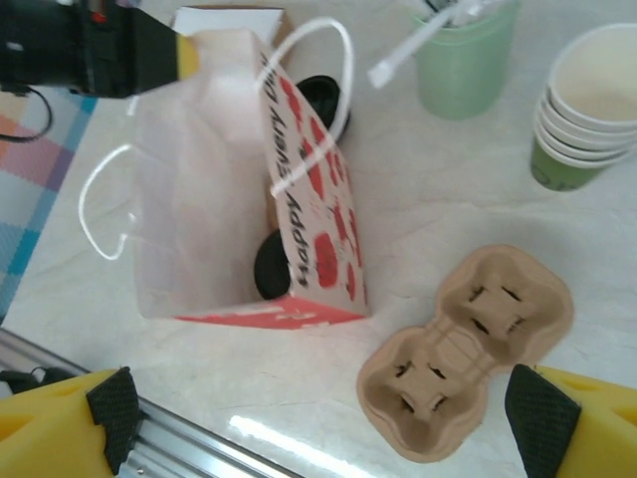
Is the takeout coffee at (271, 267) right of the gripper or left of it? Left.
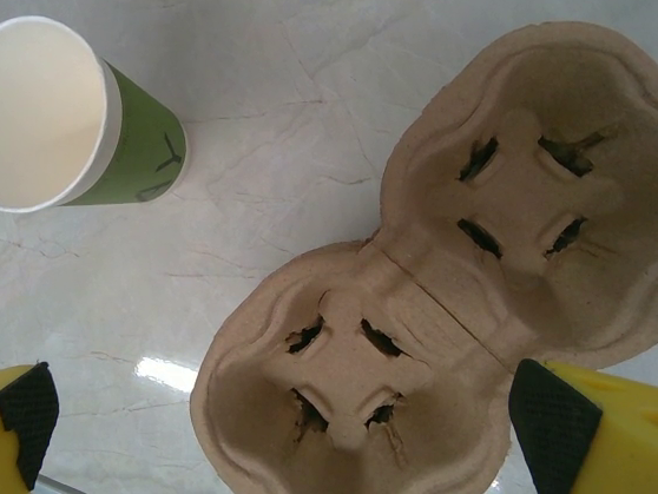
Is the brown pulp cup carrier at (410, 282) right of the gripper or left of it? Right.
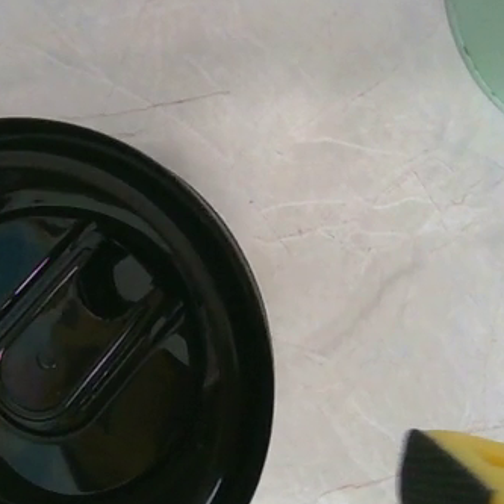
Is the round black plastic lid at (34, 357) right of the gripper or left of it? Left.
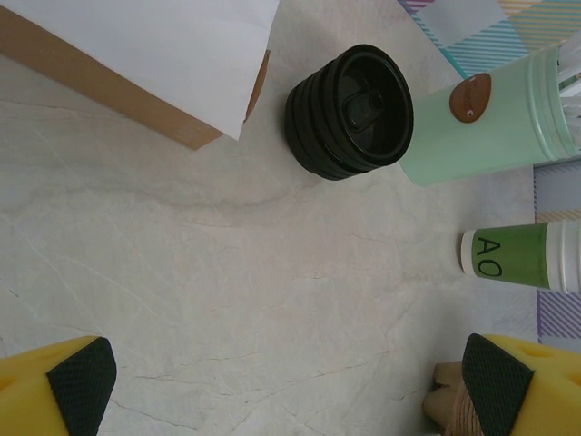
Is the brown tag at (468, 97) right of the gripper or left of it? Right.
